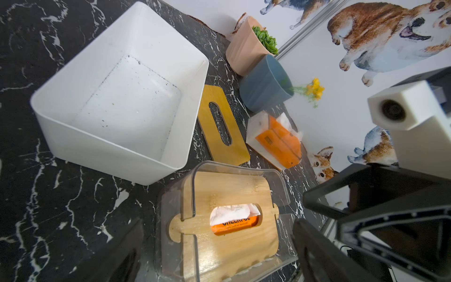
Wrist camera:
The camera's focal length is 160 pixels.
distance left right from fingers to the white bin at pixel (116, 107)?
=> left by 15.7 centimeters
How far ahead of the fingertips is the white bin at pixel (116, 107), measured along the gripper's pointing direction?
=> 17.0 centimeters
